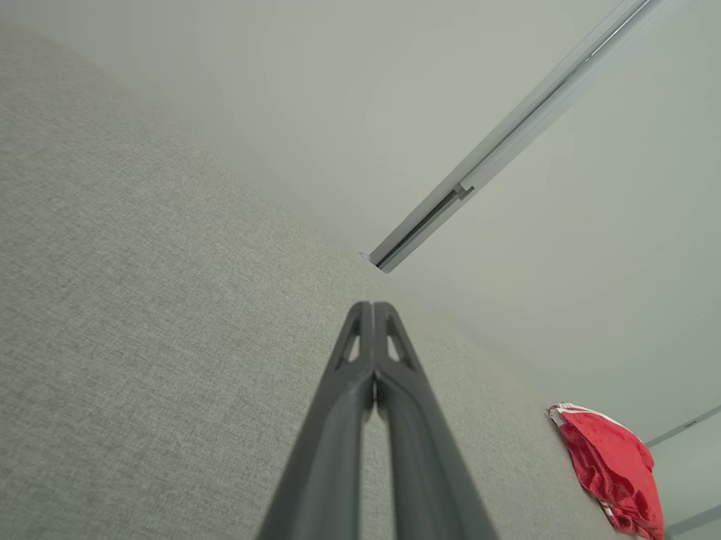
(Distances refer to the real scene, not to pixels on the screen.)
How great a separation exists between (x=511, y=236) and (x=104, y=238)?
2.461ft

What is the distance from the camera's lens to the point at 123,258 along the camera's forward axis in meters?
0.23

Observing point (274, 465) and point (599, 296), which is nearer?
point (274, 465)

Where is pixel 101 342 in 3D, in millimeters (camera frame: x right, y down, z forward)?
(-129, 36, 187)

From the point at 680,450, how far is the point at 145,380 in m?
1.53

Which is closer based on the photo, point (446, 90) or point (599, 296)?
point (446, 90)

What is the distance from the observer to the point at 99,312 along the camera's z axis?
7.75 inches

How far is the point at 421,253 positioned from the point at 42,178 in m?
0.69

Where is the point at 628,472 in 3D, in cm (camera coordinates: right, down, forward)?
(34.9, 26.4, 44.1)

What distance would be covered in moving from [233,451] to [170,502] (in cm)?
3.7

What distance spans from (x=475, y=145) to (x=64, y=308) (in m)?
0.70

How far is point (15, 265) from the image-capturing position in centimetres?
18.6

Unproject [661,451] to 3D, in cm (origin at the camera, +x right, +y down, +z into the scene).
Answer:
(99.5, 60.3, 111.1)

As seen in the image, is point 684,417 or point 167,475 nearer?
point 167,475

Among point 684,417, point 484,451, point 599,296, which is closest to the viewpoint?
point 484,451

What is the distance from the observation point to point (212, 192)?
351 mm

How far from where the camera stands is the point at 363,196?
79.2cm

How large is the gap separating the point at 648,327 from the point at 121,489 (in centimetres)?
112.0

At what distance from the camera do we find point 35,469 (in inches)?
5.53

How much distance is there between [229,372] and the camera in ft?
0.73

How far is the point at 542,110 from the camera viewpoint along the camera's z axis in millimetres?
676

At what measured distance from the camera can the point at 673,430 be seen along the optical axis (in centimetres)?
107.9

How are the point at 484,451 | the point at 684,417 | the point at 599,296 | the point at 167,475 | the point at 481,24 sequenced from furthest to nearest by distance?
1. the point at 684,417
2. the point at 599,296
3. the point at 481,24
4. the point at 484,451
5. the point at 167,475
